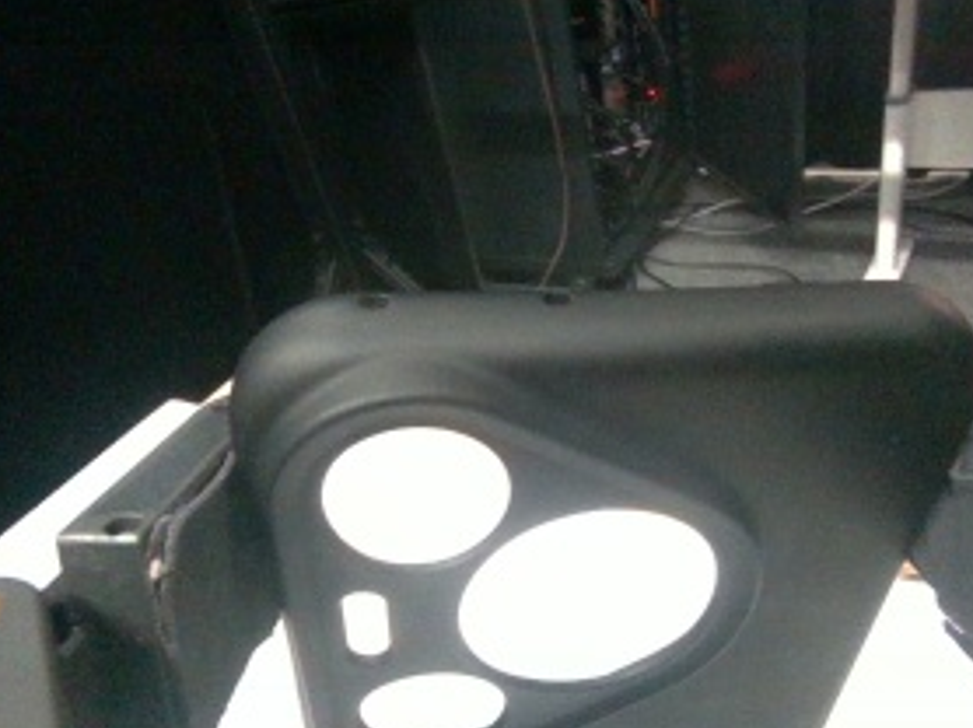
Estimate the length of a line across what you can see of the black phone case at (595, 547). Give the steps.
True span ≈ 7.1 cm
Endpoints: (278, 555), (911, 540)
Span in pixels = sqrt((911 - 278)^2 + (555 - 540)^2) = 633 px
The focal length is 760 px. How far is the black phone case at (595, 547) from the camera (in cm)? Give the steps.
Depth = focal length * true span / span in pixels = 760 * 7.1 / 633 = 8.5 cm
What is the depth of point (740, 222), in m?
1.961
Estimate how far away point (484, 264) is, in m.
1.705
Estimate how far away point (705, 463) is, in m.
0.080
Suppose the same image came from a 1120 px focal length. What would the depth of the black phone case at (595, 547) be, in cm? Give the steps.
Depth = focal length * true span / span in pixels = 1120 * 7.1 / 633 = 12.6 cm
